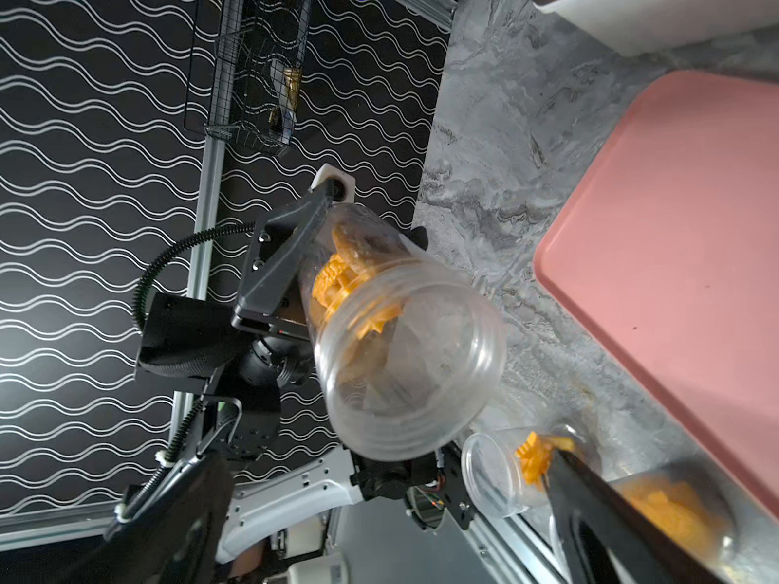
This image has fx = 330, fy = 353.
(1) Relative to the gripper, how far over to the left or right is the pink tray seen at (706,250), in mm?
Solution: Right: 256 mm
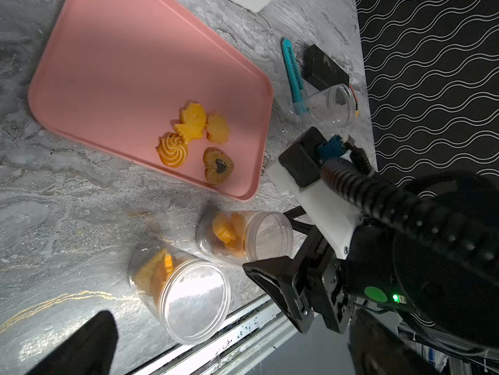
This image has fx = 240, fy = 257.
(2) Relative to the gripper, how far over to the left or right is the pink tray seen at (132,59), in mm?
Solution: Left: 125 mm
